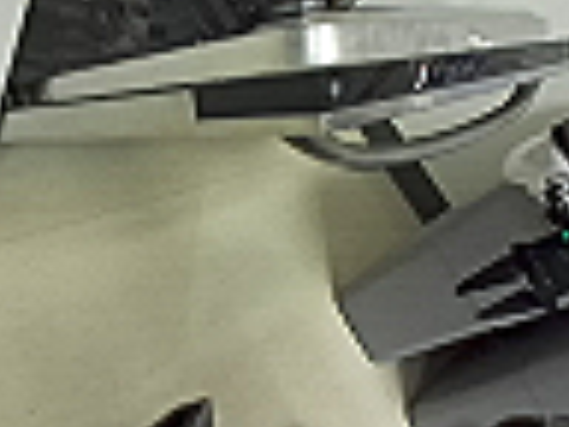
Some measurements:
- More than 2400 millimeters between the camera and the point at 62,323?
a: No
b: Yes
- a
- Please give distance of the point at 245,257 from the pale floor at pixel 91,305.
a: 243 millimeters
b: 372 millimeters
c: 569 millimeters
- b
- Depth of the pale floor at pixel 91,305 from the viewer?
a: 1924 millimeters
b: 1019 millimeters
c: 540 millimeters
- b
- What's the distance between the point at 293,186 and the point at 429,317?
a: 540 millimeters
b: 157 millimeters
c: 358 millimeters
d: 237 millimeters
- a
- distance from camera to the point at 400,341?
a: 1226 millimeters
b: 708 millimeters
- a
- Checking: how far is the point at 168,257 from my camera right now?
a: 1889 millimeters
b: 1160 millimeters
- b
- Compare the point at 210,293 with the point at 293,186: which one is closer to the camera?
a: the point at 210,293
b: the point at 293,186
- a
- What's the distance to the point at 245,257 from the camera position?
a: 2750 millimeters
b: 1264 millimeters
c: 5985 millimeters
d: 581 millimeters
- b
